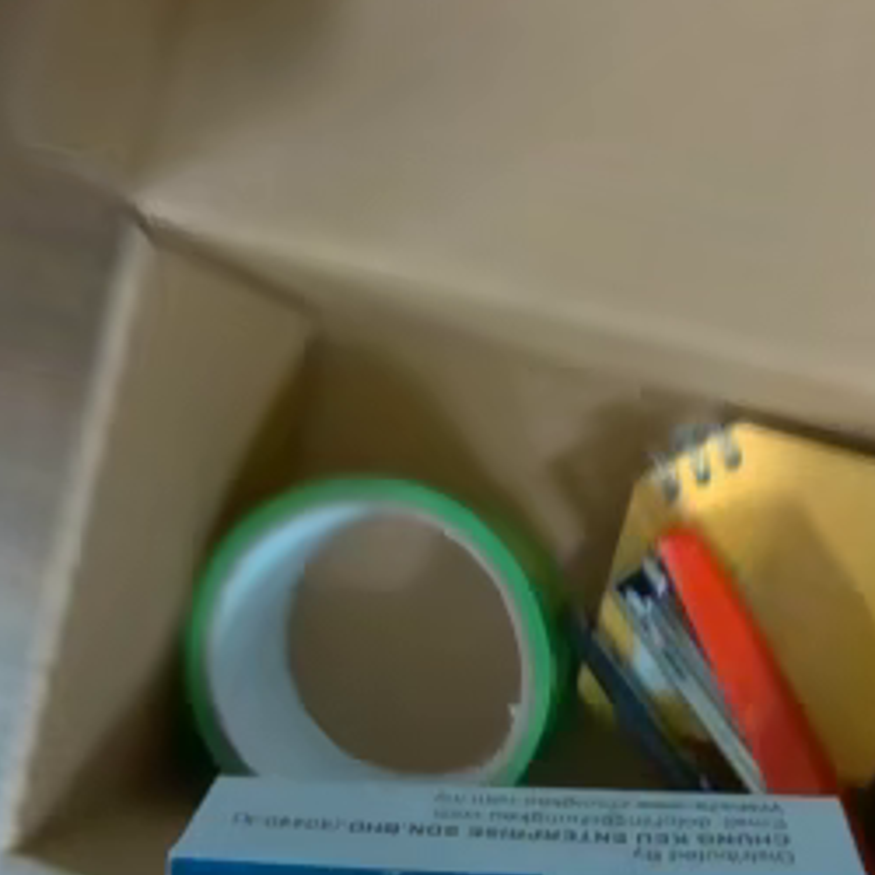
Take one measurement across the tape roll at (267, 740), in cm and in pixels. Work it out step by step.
Physical size ≈ 8.8 cm
Edge pixels: (190, 626), (558, 634)
Apparent size = √((558 − 190)² + (634 − 626)²) = 368 px
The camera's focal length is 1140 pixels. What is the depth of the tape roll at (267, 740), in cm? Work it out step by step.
Depth = focal length × physical size ÷ apparent size = 1140 × 8.8 ÷ 368 = 27.3 cm
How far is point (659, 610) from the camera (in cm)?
26.9
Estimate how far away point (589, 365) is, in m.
0.289
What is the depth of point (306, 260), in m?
0.218
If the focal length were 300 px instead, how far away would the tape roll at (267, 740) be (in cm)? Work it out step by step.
Depth = focal length × physical size ÷ apparent size = 300 × 8.8 ÷ 368 = 7.2 cm
